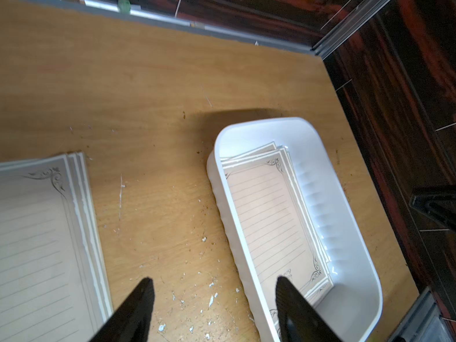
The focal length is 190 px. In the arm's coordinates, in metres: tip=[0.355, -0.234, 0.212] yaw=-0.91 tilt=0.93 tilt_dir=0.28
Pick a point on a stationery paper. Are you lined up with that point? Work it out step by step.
Stationery paper: pixel (17, 288)
Where the gripper would land if lowered vertically: (146, 267)
Error right in the image ≈ -0.127 m
Error up in the image ≈ -0.015 m
Image right, in the arm's axes = (cos(yaw), sin(yaw)) = (cos(-0.91), sin(-0.91)) = (0.614, -0.790)
Image up, in the arm's axes = (-sin(yaw), cos(yaw)) = (0.790, 0.614)
Move = error right × image right + error up × image up = -0.127 × (0.614, -0.790) + (-0.015) × (0.790, 0.614) = (-0.090, 0.091) m
Target = tip + move = (0.355, -0.234) + (-0.090, 0.091) = (0.265, -0.143) m
Length of the move = √((-0.090)² + 0.091²) = 0.128 m
Lined up (within 0.02 m)? 0.128 ≥ 0.02, so no
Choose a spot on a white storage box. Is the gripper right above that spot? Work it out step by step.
White storage box: pixel (349, 309)
Where the gripper would land if lowered vertically: (146, 267)
Error right in the image ≈ 0.345 m
Error up in the image ≈ -0.068 m
Image right, in the arm's axes = (cos(yaw), sin(yaw)) = (cos(-0.91), sin(-0.91)) = (0.614, -0.790)
Image up, in the arm's axes = (-sin(yaw), cos(yaw)) = (0.790, 0.614)
Move = error right × image right + error up × image up = 0.345 × (0.614, -0.790) + (-0.068) × (0.790, 0.614) = (0.158, -0.314) m
Target = tip + move = (0.355, -0.234) + (0.158, -0.314) = (0.513, -0.548) m
Length of the move = √(0.158² + (-0.314)²) = 0.352 m
Lined up (within 0.02 m)? 0.352 ≥ 0.02, so no
